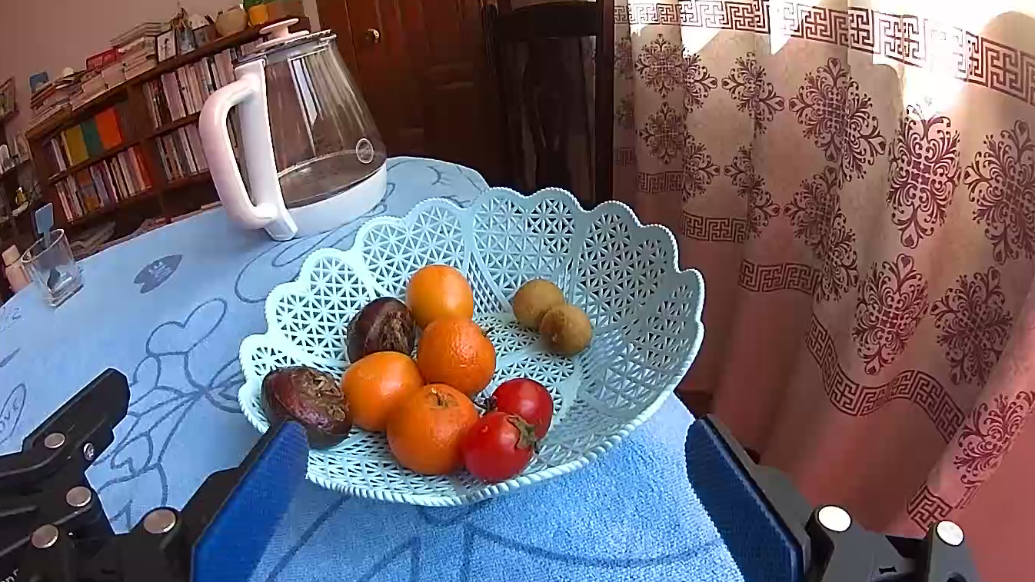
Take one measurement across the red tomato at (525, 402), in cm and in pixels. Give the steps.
Real span ≈ 2.6 cm
Edges: (499, 386), (550, 419)
Span in pixels = √((550 - 499)² + (419 - 386)²) = 61 px
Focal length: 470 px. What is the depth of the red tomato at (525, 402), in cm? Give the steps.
Depth = focal length × real span / span in pixels = 470 × 2.6 / 61 = 20.0 cm
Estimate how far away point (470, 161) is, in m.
2.044
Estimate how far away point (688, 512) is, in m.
0.154
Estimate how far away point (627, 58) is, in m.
1.072
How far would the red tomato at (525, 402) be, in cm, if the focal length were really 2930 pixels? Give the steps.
Depth = focal length × real span / span in pixels = 2930 × 2.6 / 61 = 124.9 cm
